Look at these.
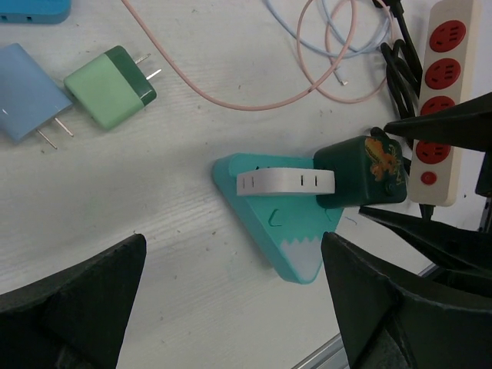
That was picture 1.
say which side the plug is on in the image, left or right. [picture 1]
left
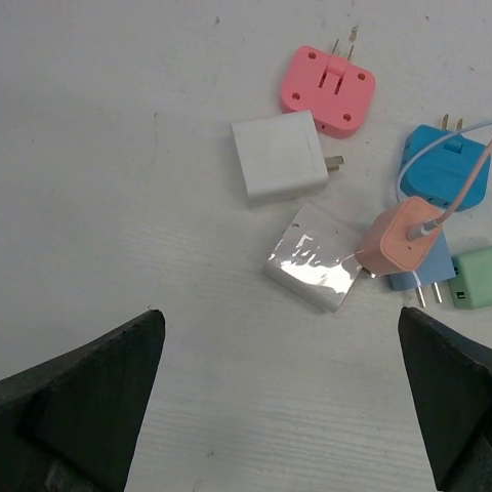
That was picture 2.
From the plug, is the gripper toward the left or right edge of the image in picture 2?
left
